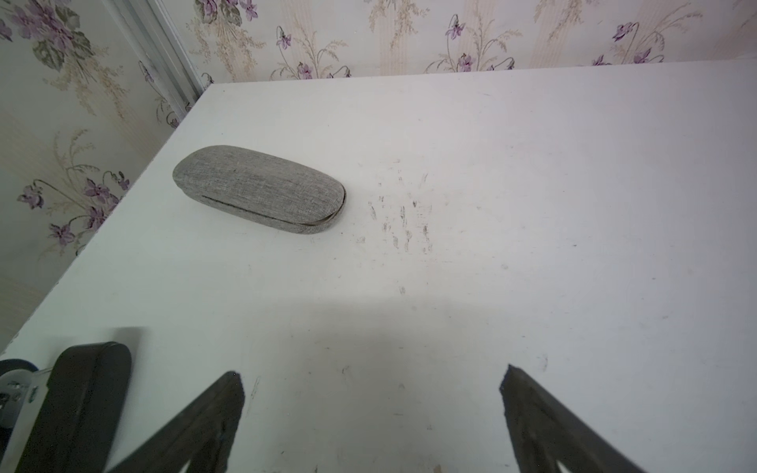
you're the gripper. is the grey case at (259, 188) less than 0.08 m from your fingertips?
no

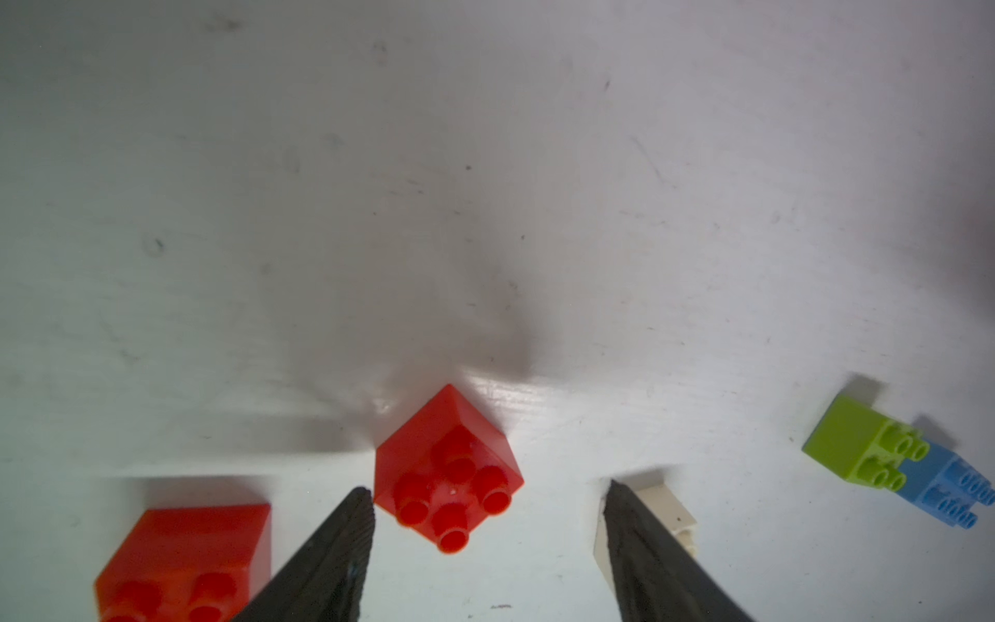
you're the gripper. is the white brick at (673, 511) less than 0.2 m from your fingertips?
yes

